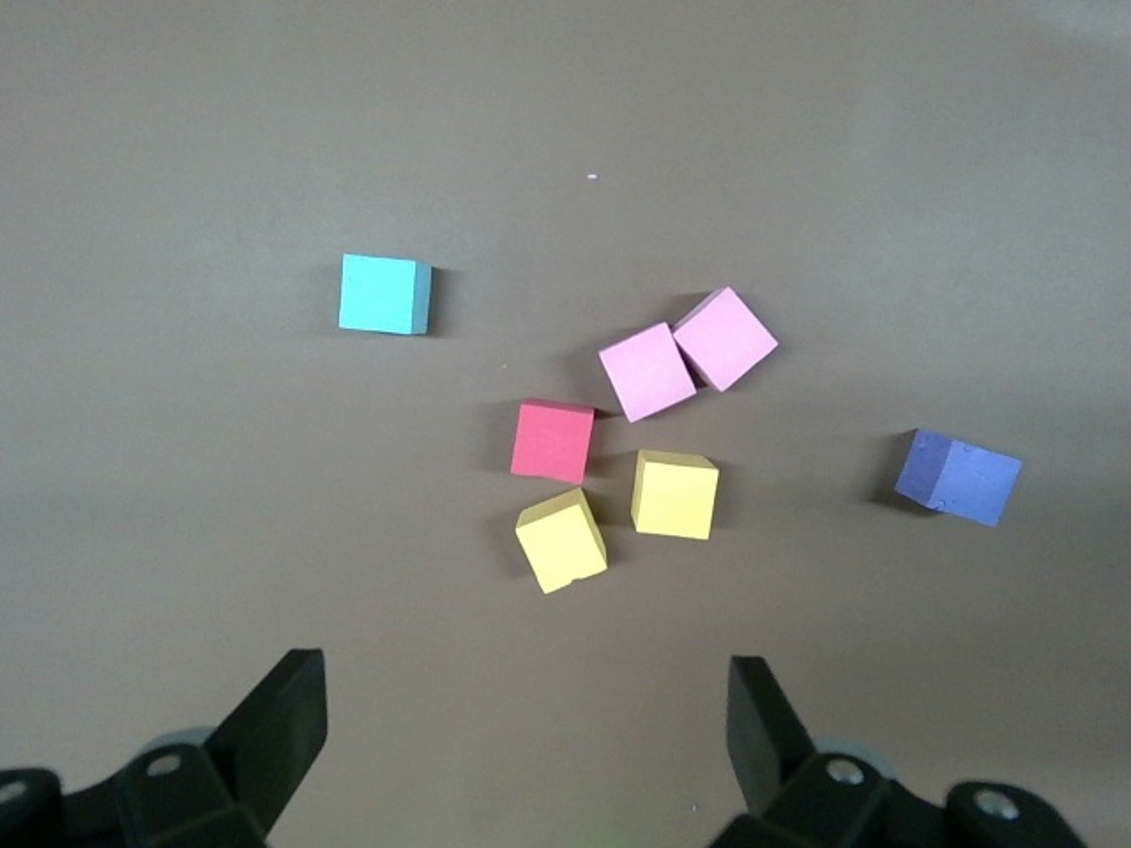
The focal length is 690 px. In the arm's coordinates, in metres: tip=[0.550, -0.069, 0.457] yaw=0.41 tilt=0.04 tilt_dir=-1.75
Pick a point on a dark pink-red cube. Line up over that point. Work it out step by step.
Dark pink-red cube: pixel (555, 431)
Where the gripper would land: (569, 447)
Gap right in the picture: about -0.011 m
Gap up in the picture: about 0.014 m
Picture right, in the arm's axes = (cos(yaw), sin(yaw)) = (cos(0.41), sin(0.41)) = (0.917, 0.399)
Picture up, in the arm's axes = (-sin(yaw), cos(yaw)) = (-0.399, 0.917)
Move = gap right * picture right + gap up * picture up = -0.011 * (0.917, 0.399) + 0.014 * (-0.399, 0.917) = (-0.016, 0.008) m
Goal = tip + move = (0.550, -0.069) + (-0.016, 0.008) = (0.534, -0.061) m
Distance to move = sqrt((-0.016)^2 + 0.008^2) = 0.018 m
Lined up before the move (within 0.02 m)? 0.018 < 0.02, so yes
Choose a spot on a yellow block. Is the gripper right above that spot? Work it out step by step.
Yellow block: pixel (559, 537)
Where the gripper would land: (569, 447)
Gap right in the picture: about -0.011 m
Gap up in the picture: about -0.077 m
Picture right, in the arm's axes = (cos(yaw), sin(yaw)) = (cos(0.41), sin(0.41)) = (0.917, 0.399)
Picture up, in the arm's axes = (-sin(yaw), cos(yaw)) = (-0.399, 0.917)
Move = gap right * picture right + gap up * picture up = -0.011 * (0.917, 0.399) + (-0.077) * (-0.399, 0.917) = (0.021, -0.075) m
Goal = tip + move = (0.550, -0.069) + (0.021, -0.075) = (0.571, -0.144) m
Distance to move = sqrt(0.021^2 + (-0.075)^2) = 0.078 m
Lined up (within 0.02 m)? 0.078 >= 0.02, so no
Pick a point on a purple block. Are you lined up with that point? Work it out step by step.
Purple block: pixel (645, 370)
Where the gripper would land: (569, 447)
Gap right in the picture: about 0.062 m
Gap up in the picture: about 0.063 m
Picture right, in the arm's axes = (cos(yaw), sin(yaw)) = (cos(0.41), sin(0.41)) = (0.917, 0.399)
Picture up, in the arm's axes = (-sin(yaw), cos(yaw)) = (-0.399, 0.917)
Move = gap right * picture right + gap up * picture up = 0.062 * (0.917, 0.399) + 0.063 * (-0.399, 0.917) = (0.032, 0.083) m
Goal = tip + move = (0.550, -0.069) + (0.032, 0.083) = (0.582, 0.014) m
Distance to move = sqrt(0.032^2 + 0.083^2) = 0.089 m
Lined up (within 0.02 m)? 0.089 >= 0.02, so no
